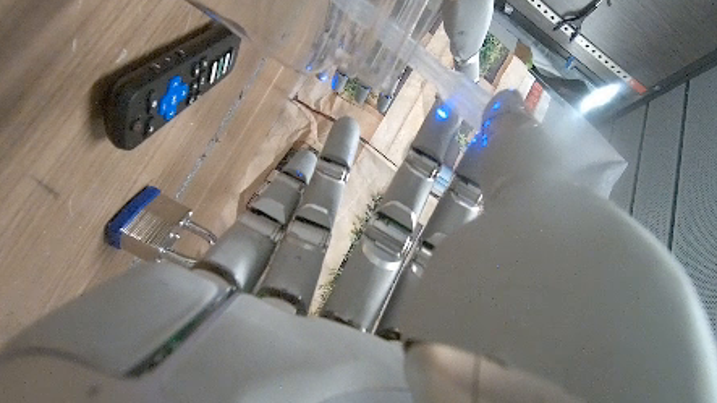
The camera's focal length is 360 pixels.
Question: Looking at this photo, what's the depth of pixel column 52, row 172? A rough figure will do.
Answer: ~19 centimeters

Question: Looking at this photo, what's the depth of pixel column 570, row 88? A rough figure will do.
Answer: ~220 centimeters

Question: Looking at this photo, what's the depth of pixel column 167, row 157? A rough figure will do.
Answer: ~32 centimeters

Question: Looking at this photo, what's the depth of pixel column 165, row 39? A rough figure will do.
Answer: ~24 centimeters

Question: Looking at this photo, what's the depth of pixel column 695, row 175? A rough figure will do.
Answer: ~156 centimeters

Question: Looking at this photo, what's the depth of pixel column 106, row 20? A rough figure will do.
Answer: ~18 centimeters

